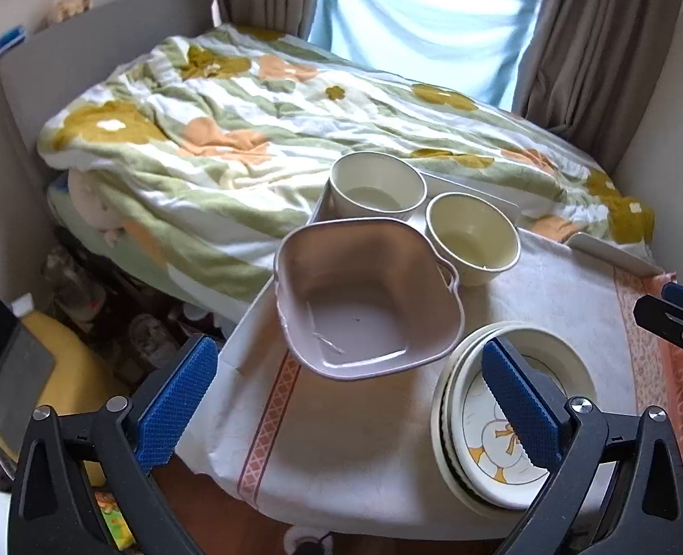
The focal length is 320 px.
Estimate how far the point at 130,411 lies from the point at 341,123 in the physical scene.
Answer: 91.0 centimeters
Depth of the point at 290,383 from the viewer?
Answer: 27.2 centimeters
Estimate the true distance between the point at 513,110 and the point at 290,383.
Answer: 160.6 centimeters
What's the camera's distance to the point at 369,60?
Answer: 123.4 centimeters
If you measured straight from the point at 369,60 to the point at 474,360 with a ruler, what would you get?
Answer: 146.4 centimeters
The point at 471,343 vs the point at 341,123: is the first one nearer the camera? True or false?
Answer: true
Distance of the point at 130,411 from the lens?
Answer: 6.7 centimeters
